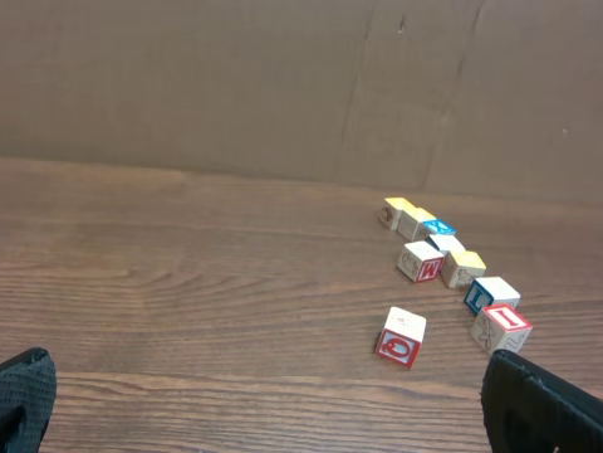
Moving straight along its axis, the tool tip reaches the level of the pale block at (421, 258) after two hundred eighty-seven millimetres.
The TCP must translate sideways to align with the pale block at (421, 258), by one hundred sixty-one millimetres to the right.
